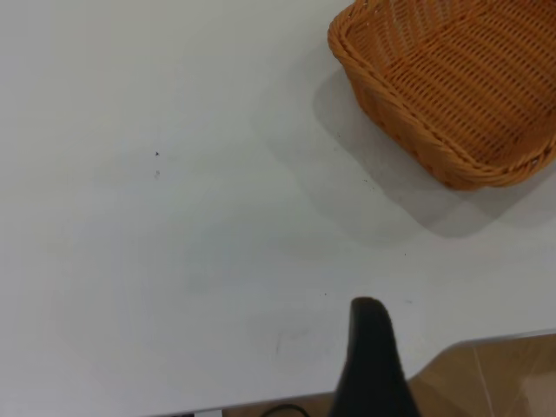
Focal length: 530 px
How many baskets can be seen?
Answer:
Just one
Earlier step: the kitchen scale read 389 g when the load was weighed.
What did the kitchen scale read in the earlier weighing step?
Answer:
The kitchen scale read 389 g.
Checking: how far is the surface at x=297, y=100 from my camera right now, in centimetres?
Answer:
51.4 cm
Compare the depth of the surface at x=276, y=73 and the brown floor near x=495, y=378; which is closer to the camera?
Answer:
The surface at x=276, y=73
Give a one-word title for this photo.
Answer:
Basket
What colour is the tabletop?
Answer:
The tabletop is white.
Distance from camera to the surface at x=44, y=226: does it exceed 20 cm?
Answer:
Yes
